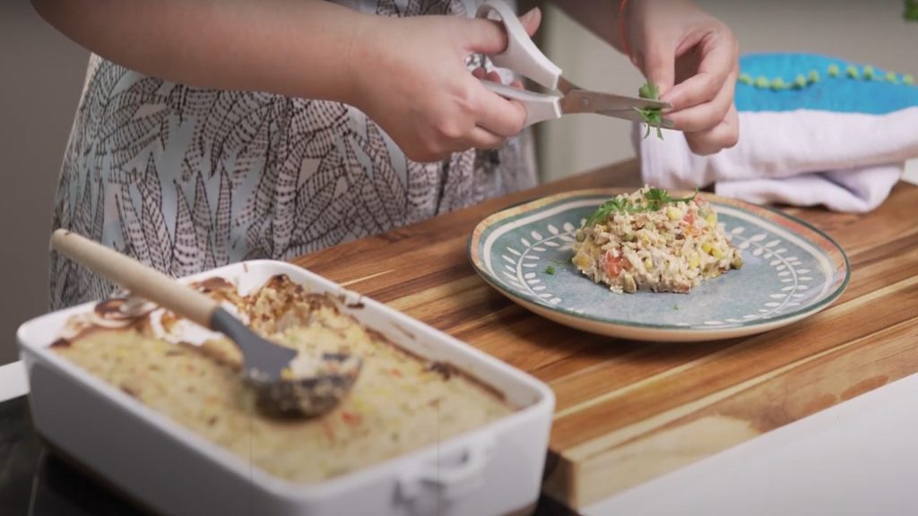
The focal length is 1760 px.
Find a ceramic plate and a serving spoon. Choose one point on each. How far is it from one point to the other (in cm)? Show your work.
Ceramic plate: at (697, 314), depth: about 122.0 cm
Serving spoon: at (253, 348), depth: about 102.9 cm
Offset across the image: about 28.7 cm
Depth offset = 122.0 - 102.9 = 19.1 cm
Distance = sqrt(offset across the image^2 + depth offset^2) = sqrt(28.7^2 + 19.1^2) = 34.5 cm
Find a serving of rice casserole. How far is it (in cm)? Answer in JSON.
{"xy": [653, 244], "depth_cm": 125.7}
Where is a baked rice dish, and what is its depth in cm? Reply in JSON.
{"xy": [228, 404], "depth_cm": 101.1}
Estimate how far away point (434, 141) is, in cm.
124.5
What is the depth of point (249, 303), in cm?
113.5
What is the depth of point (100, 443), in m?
1.009
